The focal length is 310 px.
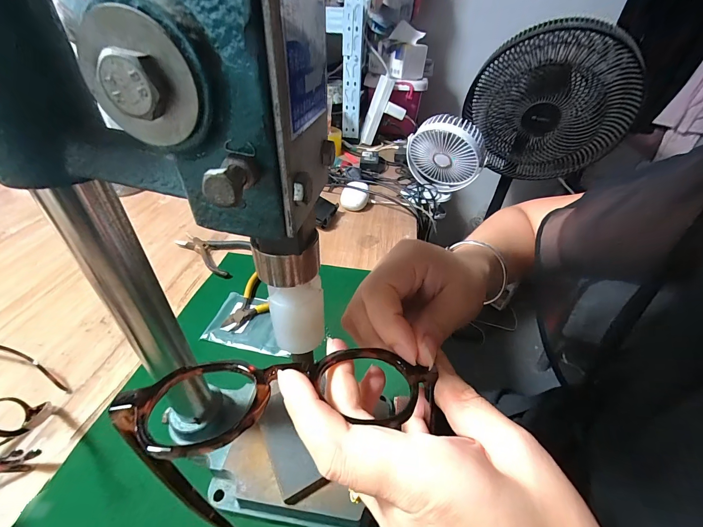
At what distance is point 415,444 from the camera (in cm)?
10.6

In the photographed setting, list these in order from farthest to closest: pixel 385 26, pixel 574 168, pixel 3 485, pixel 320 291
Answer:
1. pixel 385 26
2. pixel 574 168
3. pixel 3 485
4. pixel 320 291

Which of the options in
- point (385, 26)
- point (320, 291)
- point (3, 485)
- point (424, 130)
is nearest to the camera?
point (320, 291)

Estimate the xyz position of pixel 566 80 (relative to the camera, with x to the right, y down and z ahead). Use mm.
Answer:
(542, -464, 784)

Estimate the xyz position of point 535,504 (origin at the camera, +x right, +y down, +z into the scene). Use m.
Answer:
(0.060, 0.078, 0.101)

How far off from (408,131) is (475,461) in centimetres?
97.9

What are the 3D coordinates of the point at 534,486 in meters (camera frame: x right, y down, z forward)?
(0.063, 0.076, 0.106)

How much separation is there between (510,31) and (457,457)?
1.872 meters

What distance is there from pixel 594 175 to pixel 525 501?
158.3cm

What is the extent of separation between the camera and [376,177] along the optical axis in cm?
71.6

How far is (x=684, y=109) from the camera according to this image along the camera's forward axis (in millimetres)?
1052

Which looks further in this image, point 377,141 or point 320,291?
point 377,141

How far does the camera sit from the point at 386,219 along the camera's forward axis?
2.015 ft

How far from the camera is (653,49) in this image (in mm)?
1011

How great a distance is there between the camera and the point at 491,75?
0.828 m

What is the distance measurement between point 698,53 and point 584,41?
69.0 centimetres

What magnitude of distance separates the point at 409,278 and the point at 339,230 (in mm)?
419

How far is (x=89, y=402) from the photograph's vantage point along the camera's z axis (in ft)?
1.032

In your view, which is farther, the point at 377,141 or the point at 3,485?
the point at 377,141

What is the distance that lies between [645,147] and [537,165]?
2.187 feet

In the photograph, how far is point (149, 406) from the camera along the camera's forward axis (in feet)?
0.398

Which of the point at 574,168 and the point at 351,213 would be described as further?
the point at 574,168

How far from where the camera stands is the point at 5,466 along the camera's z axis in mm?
262
